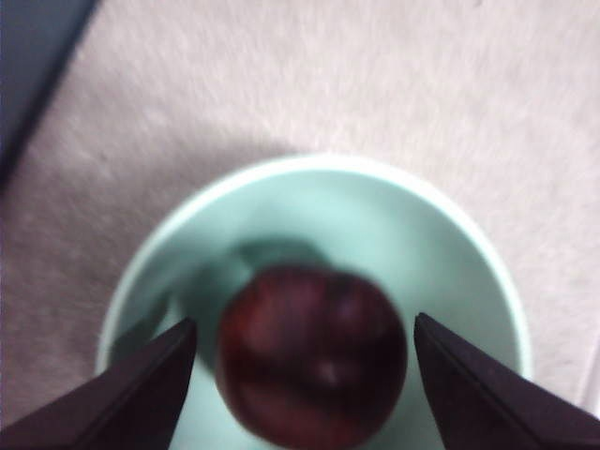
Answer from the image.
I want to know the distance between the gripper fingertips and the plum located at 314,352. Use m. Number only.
0.008
